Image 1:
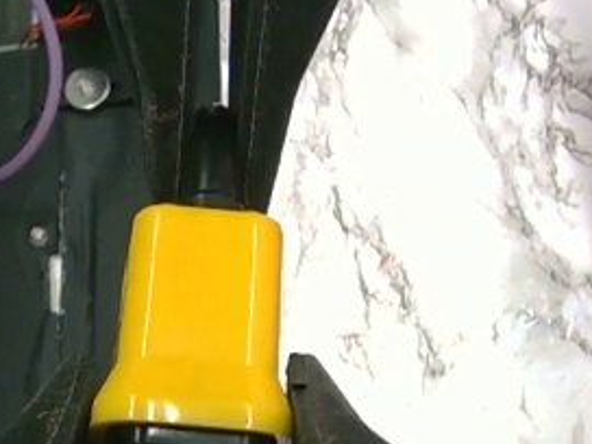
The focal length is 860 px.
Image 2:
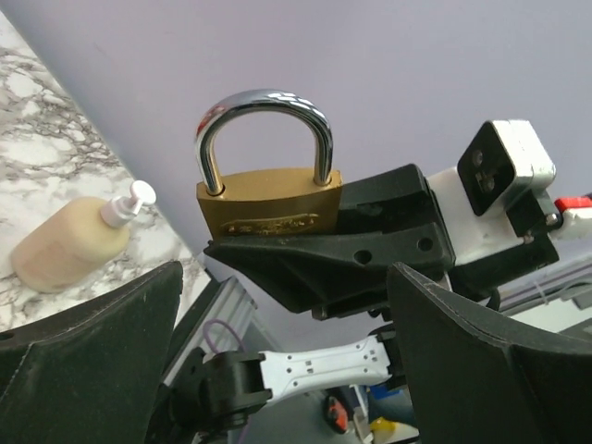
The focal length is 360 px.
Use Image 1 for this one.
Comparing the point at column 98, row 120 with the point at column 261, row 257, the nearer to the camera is the point at column 261, row 257.
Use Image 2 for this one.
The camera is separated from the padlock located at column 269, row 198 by 164 mm.
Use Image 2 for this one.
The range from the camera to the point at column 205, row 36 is 598 mm.
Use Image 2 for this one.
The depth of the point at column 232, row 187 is 166 mm.
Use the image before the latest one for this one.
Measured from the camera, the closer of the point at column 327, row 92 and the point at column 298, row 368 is the point at column 298, row 368.
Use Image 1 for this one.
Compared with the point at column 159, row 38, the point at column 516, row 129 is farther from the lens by 384 mm.
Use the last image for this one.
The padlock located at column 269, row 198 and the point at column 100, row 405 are 101 mm apart.
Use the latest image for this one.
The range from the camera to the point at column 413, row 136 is 608 mm.
